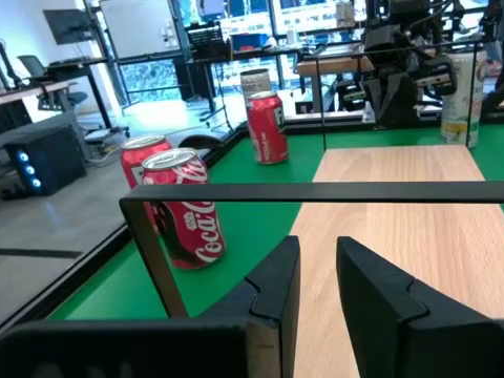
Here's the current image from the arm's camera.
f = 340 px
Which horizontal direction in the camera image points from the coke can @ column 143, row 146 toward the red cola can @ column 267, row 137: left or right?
right
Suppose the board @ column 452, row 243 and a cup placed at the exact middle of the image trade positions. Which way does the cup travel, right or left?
right
